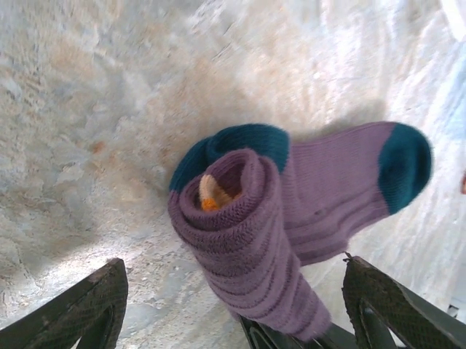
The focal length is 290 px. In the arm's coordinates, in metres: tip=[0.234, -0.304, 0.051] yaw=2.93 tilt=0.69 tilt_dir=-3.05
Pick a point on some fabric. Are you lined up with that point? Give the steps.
Fabric: at (238, 243)
Going straight down, the gripper lands at: (227, 267)
Gap right in the image: about 0.003 m
Gap up in the image: about 0.009 m
Image right, in the arm's axes = (cos(yaw), sin(yaw)) = (cos(2.93), sin(2.93)) = (-0.978, 0.210)
Image up, in the arm's axes = (-sin(yaw), cos(yaw)) = (-0.210, -0.978)
Move = gap right * image right + gap up * image up = 0.003 * (-0.978, 0.210) + 0.009 * (-0.210, -0.978) = (-0.005, -0.008) m
New position = tip + move = (0.234, -0.304) + (-0.005, -0.008) = (0.229, -0.312) m
Distance to move = sqrt((-0.005)^2 + (-0.008)^2) = 0.009 m
Lined up (within 0.02 m)? 0.009 < 0.02, so yes
